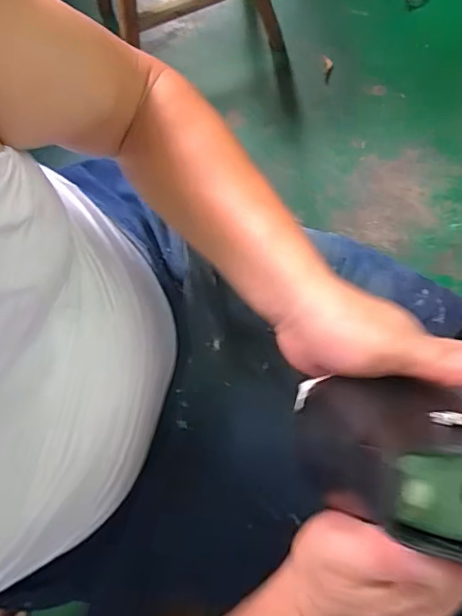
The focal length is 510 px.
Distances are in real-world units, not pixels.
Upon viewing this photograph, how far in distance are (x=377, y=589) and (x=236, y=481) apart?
0.259 m

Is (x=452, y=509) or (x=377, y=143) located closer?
(x=452, y=509)

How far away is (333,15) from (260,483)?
1.100 m

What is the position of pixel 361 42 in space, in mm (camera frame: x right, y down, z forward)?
(321, -654, 1118)

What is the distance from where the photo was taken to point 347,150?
1.112 metres

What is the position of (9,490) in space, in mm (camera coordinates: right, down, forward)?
(-128, 102, 348)

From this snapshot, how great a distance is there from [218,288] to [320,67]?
32.88 inches

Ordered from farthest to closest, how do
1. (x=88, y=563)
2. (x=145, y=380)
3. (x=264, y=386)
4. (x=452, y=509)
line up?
1. (x=264, y=386)
2. (x=88, y=563)
3. (x=145, y=380)
4. (x=452, y=509)

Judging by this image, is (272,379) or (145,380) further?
(272,379)

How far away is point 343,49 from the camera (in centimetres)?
112.9

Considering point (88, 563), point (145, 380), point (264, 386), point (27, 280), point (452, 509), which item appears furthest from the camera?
point (264, 386)

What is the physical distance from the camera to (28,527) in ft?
1.220

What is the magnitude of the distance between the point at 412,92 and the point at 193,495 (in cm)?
100.3

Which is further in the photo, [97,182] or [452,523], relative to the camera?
[97,182]

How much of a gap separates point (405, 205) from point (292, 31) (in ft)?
1.713

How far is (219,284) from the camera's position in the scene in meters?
0.557

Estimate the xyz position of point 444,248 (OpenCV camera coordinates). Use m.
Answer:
(0.463, -0.133, 1.044)

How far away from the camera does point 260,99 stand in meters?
1.164

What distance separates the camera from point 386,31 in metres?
1.110

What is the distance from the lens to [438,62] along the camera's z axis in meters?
1.093

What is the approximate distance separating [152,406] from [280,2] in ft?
3.605

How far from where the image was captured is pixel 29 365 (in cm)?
33.5

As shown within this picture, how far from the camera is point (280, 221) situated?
0.335 m
